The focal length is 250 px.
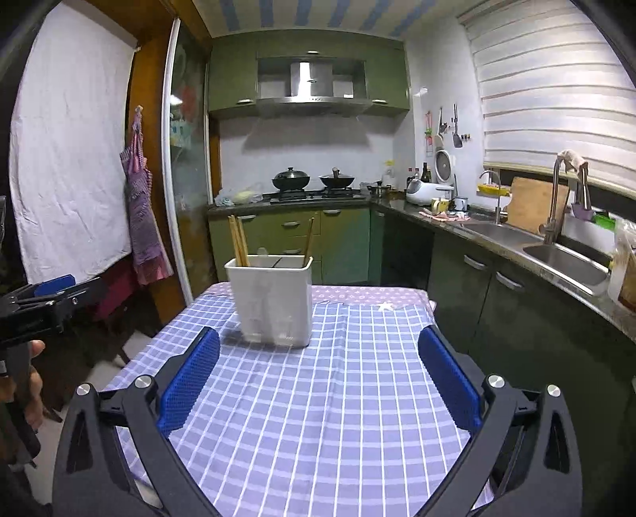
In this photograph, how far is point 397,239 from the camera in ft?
4.766

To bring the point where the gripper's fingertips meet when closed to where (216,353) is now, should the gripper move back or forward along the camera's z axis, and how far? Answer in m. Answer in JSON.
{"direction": "back", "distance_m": 0.020}

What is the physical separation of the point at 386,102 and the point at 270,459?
2306 mm

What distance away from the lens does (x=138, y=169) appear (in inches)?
40.06

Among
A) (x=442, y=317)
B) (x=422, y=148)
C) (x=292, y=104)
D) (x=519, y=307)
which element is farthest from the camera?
(x=422, y=148)

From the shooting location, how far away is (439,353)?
3.53 inches

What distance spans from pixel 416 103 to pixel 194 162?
1.902 meters

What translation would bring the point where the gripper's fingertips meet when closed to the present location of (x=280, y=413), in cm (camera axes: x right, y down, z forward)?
(-5.1, 17.4, 16.2)

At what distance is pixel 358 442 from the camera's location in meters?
0.242

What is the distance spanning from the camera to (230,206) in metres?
1.850

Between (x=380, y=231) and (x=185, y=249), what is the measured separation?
133.1 cm

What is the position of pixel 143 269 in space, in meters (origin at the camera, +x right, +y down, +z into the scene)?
(-1.039, 0.046, 1.209)

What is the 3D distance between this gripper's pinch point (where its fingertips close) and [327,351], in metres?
0.314

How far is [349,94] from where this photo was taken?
2009mm

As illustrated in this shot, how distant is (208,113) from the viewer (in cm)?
162.1

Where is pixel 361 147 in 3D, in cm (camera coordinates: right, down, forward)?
(45.1, -112.9, 220.3)

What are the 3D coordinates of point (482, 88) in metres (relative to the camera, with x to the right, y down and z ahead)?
(1.119, -1.166, 1.028)

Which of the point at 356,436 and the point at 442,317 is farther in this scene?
the point at 442,317

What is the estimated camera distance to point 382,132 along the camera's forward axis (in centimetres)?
217.2

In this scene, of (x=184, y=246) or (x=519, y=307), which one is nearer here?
(x=519, y=307)

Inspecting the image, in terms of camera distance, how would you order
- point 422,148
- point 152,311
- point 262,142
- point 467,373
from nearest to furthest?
point 467,373 → point 152,311 → point 422,148 → point 262,142

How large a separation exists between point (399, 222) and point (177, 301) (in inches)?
58.24

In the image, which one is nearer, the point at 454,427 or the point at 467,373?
the point at 467,373

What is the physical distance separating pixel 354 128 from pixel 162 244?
6.471 feet

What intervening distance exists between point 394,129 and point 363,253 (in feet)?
4.375

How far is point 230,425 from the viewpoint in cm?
26.5

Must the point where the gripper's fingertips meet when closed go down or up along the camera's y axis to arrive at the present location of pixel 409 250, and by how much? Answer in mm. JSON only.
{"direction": "up", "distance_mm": 101}
